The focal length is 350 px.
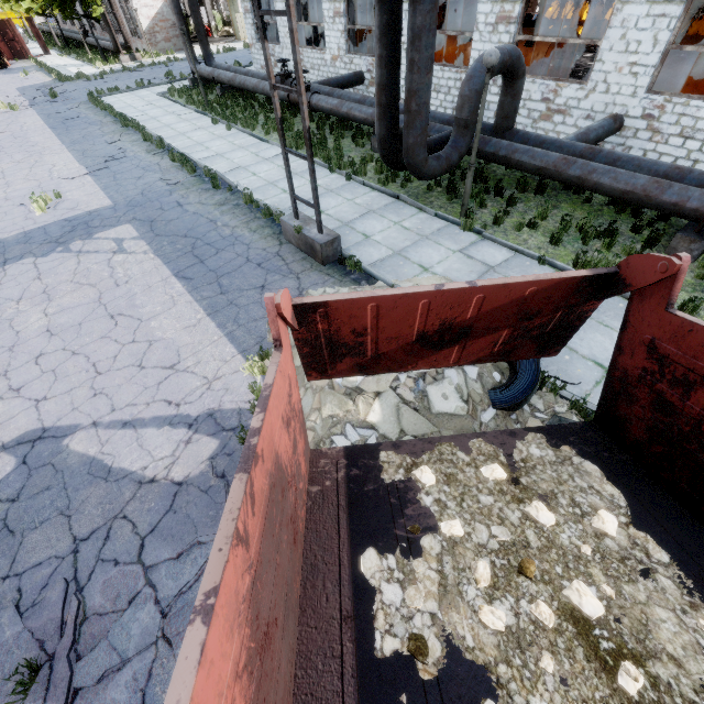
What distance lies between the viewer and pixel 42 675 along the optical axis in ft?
12.0

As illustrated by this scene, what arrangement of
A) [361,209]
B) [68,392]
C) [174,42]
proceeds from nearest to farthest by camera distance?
1. [68,392]
2. [361,209]
3. [174,42]

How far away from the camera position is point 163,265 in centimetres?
877

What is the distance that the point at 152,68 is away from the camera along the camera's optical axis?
94.2 feet

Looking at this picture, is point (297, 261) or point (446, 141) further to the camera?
point (446, 141)

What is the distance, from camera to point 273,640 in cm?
168

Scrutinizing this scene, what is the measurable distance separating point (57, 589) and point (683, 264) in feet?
22.7

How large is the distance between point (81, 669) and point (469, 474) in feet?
14.5

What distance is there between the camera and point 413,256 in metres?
8.38

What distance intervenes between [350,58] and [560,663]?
22.3 meters

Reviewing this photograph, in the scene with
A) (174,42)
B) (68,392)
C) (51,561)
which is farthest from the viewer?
(174,42)

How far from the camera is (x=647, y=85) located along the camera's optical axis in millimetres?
9883

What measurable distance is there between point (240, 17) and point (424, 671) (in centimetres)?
4879

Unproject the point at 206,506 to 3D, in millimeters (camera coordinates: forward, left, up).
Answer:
(4672, 1934, -2051)

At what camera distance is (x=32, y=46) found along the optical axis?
1810 inches

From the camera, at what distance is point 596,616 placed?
82.8 inches

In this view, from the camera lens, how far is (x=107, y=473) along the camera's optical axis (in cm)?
512

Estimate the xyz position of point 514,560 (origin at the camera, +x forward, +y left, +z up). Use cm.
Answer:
(245, -113, -145)

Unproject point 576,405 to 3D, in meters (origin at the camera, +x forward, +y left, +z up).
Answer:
(5.22, -3.34, -0.79)

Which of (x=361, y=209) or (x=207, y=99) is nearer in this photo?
(x=361, y=209)

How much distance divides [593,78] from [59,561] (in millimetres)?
16696

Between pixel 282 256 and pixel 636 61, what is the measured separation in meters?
11.3
